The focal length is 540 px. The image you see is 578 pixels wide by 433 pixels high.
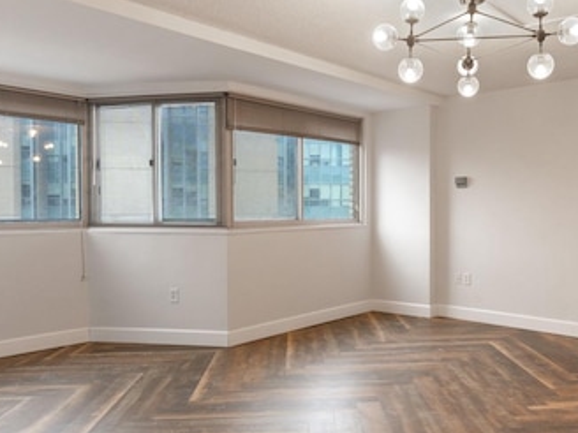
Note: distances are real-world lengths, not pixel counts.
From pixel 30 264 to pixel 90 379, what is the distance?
1306 mm

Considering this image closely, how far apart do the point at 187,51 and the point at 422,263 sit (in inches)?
123

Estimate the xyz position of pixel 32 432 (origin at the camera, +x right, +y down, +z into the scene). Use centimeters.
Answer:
(-130, 111, 297)

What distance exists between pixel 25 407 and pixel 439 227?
3.88 m

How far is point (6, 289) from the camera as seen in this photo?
451 centimetres

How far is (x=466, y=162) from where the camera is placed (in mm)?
5265

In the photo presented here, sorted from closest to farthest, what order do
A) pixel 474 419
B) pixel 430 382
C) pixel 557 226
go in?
pixel 474 419
pixel 430 382
pixel 557 226

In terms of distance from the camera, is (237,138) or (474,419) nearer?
(474,419)

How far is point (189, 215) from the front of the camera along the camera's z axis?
188 inches

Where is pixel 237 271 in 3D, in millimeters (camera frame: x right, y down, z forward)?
(-412, 468, 4649)

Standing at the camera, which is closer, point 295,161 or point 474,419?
point 474,419

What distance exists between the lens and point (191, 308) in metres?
4.65

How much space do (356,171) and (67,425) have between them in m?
3.76

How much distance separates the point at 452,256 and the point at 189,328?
104 inches

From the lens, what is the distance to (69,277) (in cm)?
482

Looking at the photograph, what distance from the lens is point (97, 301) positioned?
4.88 m

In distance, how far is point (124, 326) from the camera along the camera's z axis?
4.80 m

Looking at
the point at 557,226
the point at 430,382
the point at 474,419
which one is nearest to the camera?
the point at 474,419

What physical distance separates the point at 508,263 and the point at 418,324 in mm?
1044

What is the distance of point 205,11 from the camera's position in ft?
10.4

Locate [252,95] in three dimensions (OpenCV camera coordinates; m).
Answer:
(-0.29, -1.04, 4.76)

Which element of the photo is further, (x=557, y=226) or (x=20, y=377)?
(x=557, y=226)

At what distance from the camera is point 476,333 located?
15.4ft
